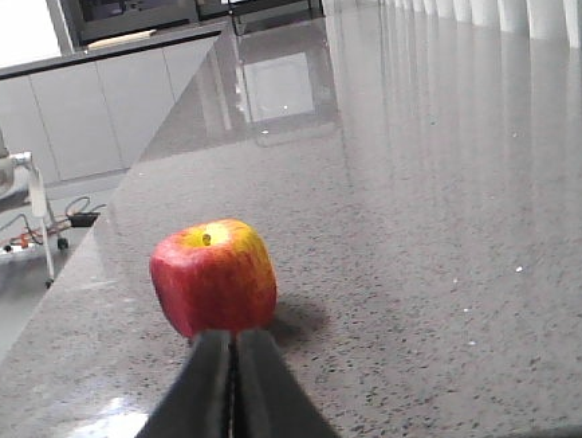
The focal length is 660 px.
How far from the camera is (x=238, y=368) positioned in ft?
0.344

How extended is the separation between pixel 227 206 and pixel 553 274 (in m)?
0.304

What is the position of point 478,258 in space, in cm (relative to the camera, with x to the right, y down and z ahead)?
(11.4, 2.4, 42.1)

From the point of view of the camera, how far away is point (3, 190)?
265.7 centimetres

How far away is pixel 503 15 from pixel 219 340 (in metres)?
1.293

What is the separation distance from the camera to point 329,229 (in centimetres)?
50.9

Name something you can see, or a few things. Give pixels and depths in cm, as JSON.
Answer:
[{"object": "apple", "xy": [212, 278], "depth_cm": 36.0}]

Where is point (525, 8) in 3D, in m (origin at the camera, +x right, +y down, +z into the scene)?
(0.411, -0.372, 1.218)

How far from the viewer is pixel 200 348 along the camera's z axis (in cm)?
10.9

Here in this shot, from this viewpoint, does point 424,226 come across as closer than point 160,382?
No

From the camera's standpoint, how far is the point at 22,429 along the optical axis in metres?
0.324

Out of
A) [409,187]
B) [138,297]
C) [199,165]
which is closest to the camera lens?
[138,297]

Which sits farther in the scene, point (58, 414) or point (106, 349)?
point (106, 349)

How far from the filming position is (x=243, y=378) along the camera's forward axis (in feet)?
0.329

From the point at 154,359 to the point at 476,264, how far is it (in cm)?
20.0

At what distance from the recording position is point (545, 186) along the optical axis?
0.511m

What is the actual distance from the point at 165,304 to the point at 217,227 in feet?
0.177

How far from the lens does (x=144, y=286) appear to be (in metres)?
0.466
